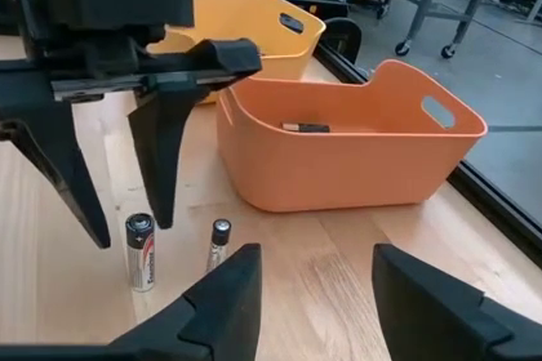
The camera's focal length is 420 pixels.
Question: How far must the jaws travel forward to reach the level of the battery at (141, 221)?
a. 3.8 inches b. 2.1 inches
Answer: a. 3.8 inches

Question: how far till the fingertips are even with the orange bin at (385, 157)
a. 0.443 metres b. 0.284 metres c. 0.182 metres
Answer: c. 0.182 metres

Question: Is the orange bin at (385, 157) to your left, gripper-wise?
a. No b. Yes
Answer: a. No

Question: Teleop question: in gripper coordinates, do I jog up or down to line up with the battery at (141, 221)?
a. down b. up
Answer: a. down

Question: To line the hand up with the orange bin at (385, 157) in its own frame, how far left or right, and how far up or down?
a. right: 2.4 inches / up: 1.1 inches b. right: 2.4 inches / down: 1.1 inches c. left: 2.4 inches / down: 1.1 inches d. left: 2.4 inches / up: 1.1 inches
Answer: b. right: 2.4 inches / down: 1.1 inches

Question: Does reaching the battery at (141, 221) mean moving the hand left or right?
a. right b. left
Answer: b. left

